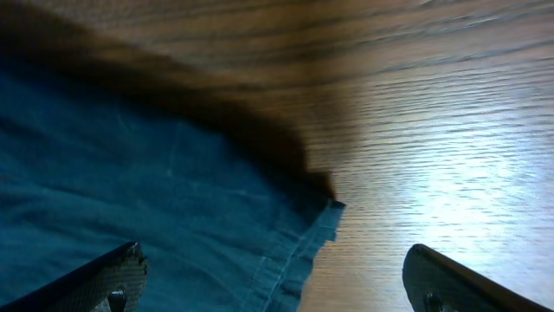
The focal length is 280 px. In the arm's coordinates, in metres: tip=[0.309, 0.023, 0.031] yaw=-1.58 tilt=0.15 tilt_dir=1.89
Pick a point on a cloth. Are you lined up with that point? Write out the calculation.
Cloth: at (119, 176)
Spot straight below the gripper: (286, 193)
Offset right in the image ≈ -0.084 m
Offset up in the image ≈ 0.000 m
Image right, in the arm's axes = (cos(yaw), sin(yaw)) = (cos(-1.58), sin(-1.58)) = (-0.009, -1.000)
Image up, in the arm's axes = (-sin(yaw), cos(yaw)) = (1.000, -0.009)
Move = offset right * image right + offset up * image up = -0.084 * (-0.009, -1.000) + 0.000 * (1.000, -0.009) = (0.001, 0.084) m
Goal = tip + move = (0.309, 0.023) + (0.001, 0.084) = (0.310, 0.107) m
Length of the move = sqrt(0.001^2 + 0.084^2) = 0.084 m
Lined up (within 0.02 m)? 0.084 >= 0.02, so no
